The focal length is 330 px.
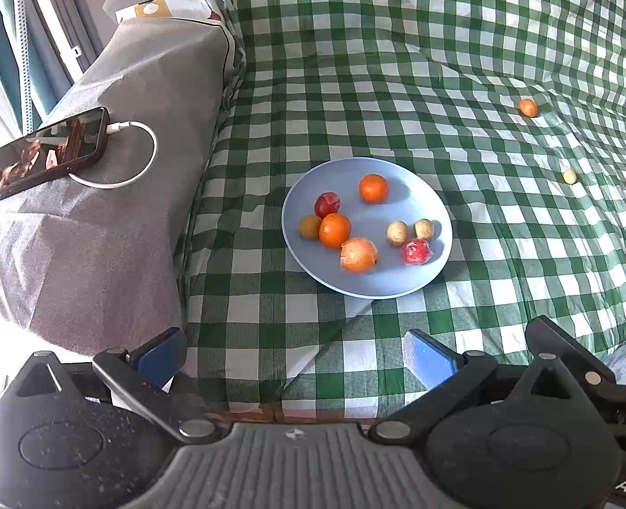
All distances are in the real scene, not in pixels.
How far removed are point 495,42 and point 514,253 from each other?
1.660ft

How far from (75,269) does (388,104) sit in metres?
0.514

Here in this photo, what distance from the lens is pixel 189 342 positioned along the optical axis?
311mm

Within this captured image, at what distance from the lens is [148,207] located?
0.271m

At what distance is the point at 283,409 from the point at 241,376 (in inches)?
2.05

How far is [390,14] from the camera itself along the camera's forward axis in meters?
0.515

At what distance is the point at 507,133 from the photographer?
0.491 meters

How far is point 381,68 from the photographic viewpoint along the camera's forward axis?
563mm

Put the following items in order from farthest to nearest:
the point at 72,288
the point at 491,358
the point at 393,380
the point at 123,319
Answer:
the point at 393,380, the point at 123,319, the point at 72,288, the point at 491,358

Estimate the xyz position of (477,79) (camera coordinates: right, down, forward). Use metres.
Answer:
(0.343, -0.356, 0.554)

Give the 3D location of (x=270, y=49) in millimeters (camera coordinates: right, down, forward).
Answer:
(-79, -403, 561)

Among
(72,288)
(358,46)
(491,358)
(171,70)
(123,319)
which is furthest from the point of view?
(358,46)

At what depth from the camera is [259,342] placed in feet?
1.045

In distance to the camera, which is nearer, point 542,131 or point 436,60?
point 542,131

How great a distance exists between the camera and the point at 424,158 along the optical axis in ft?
1.491

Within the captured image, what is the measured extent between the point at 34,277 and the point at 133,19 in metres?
0.435

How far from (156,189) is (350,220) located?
22.1 centimetres

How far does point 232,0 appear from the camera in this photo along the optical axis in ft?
1.544

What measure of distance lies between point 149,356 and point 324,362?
9.29 inches

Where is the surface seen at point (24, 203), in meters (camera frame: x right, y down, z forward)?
(-0.251, -0.044, 0.206)

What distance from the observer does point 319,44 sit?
559 millimetres

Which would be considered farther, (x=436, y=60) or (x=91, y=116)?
(x=436, y=60)

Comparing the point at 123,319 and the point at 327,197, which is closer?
the point at 123,319
